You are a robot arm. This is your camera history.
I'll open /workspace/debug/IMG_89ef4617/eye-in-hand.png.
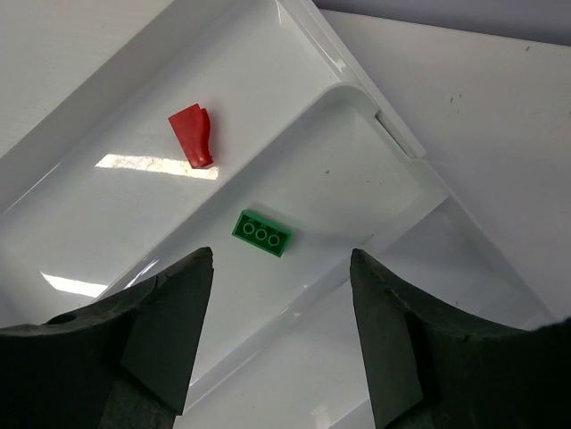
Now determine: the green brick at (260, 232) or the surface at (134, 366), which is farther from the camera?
The green brick at (260, 232)

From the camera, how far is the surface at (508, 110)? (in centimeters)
20.3 cm

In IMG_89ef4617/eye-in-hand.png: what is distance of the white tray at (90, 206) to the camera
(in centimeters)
21.8 cm

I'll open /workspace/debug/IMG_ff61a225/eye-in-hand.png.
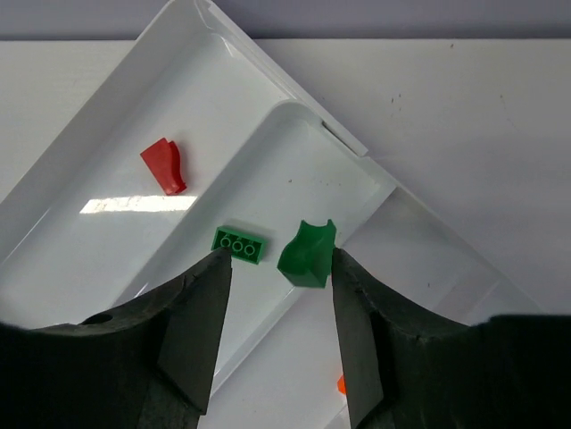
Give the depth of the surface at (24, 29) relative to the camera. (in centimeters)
22.9 cm

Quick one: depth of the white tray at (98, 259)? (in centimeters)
23.7 cm

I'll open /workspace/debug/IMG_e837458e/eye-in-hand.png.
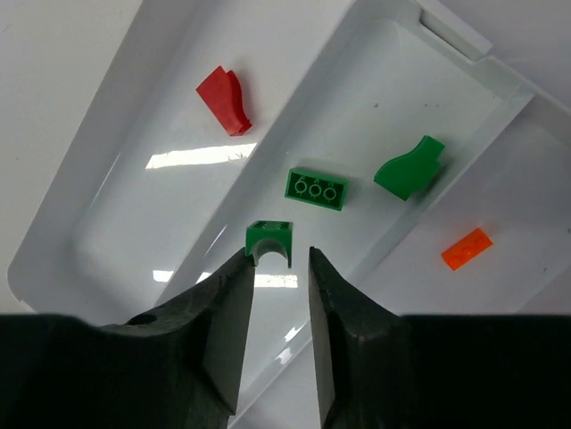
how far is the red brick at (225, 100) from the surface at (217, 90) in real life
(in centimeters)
0.7 cm

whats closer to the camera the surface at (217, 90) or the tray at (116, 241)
The surface at (217, 90)

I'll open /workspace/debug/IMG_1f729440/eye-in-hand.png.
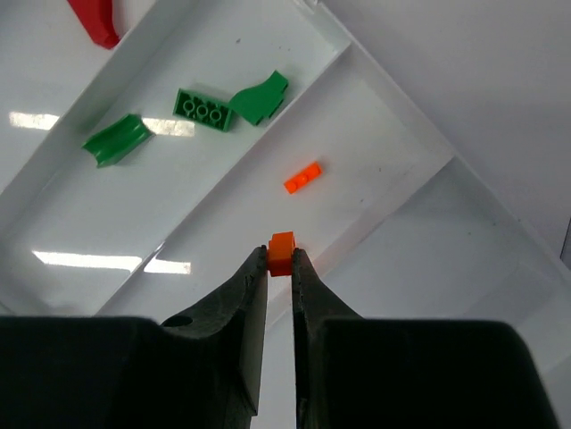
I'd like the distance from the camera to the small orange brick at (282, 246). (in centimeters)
15.0 cm

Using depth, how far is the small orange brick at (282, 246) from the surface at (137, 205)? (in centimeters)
12.0 cm

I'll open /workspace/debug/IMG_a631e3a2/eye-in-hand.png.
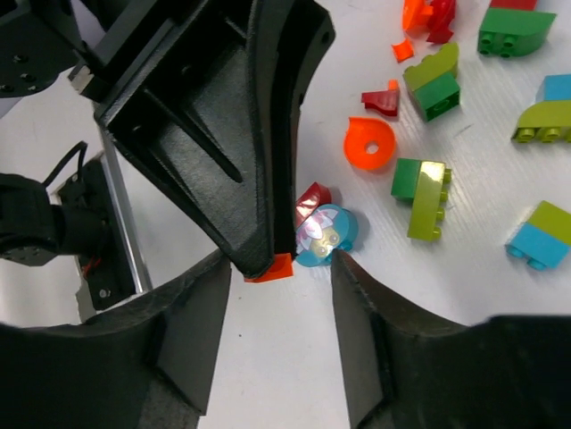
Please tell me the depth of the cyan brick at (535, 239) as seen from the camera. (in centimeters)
24.4 cm

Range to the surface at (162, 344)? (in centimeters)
7.3 cm

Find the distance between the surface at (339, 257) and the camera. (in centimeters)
12.8 cm

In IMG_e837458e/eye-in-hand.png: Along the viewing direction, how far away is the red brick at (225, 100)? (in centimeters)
18.6 cm

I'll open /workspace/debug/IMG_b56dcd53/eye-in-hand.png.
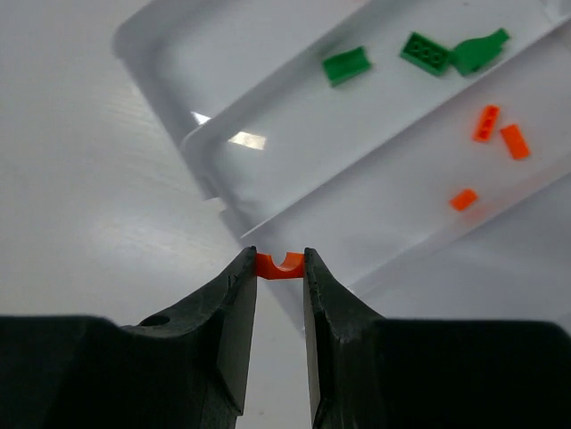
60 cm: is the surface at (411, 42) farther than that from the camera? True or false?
False

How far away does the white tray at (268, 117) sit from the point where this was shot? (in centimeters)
27.0 cm

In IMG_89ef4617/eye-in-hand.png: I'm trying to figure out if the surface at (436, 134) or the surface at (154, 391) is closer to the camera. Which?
The surface at (154, 391)

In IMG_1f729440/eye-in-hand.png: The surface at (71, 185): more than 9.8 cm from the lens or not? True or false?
True

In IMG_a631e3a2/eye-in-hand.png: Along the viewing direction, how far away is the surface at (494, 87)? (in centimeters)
29.4 cm

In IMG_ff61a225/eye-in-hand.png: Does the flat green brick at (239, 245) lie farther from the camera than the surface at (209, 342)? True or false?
True

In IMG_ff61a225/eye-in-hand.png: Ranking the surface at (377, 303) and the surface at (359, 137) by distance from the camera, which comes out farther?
The surface at (359, 137)

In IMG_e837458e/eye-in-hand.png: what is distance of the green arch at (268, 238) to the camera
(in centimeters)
15.0 cm

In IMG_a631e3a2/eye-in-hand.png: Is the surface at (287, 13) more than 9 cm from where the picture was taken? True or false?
True

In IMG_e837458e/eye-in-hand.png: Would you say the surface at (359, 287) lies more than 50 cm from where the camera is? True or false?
False

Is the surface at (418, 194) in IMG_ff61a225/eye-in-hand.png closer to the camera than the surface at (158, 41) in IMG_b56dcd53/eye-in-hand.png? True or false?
True

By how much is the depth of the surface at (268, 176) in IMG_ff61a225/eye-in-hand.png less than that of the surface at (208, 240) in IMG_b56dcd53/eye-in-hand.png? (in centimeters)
6.4 cm

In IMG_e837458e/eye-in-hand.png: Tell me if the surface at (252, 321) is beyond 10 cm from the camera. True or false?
True

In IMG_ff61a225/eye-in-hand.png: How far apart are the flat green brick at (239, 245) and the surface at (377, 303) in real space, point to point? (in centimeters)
15.0 cm

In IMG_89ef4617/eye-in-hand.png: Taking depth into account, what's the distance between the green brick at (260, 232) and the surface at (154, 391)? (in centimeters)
12.4 cm

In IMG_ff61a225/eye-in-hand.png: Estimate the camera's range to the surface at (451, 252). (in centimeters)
22.6 cm

